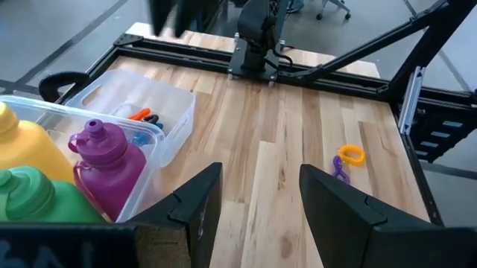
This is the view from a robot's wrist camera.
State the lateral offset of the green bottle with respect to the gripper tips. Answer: 18.8 centimetres left
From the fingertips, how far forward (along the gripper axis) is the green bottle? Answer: 8.2 centimetres
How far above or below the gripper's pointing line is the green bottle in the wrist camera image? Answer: 7.0 centimetres down
